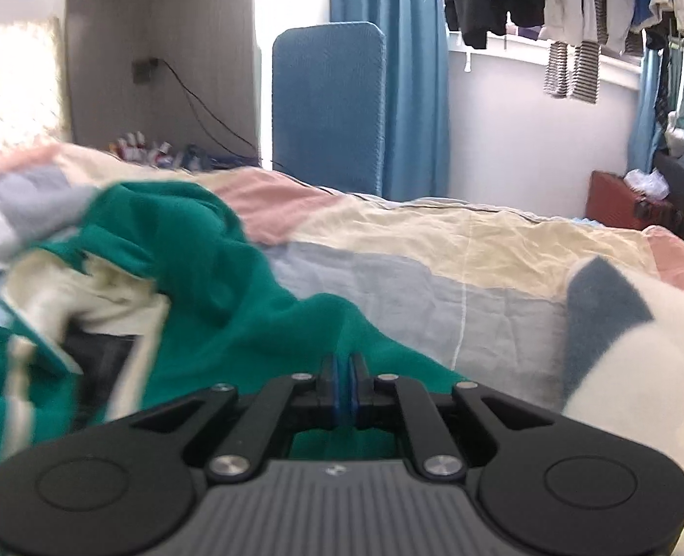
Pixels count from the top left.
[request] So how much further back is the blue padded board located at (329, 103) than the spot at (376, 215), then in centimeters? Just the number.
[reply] 75.1
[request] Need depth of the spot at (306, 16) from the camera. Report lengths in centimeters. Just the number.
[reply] 144.2
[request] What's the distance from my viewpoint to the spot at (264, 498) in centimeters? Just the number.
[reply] 4.8
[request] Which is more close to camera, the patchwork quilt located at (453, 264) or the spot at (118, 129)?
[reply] patchwork quilt located at (453, 264)
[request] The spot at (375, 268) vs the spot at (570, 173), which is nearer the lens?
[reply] spot at (375, 268)
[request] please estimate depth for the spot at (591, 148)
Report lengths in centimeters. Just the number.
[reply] 181.7
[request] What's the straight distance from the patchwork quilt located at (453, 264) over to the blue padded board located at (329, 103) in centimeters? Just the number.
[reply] 104.6
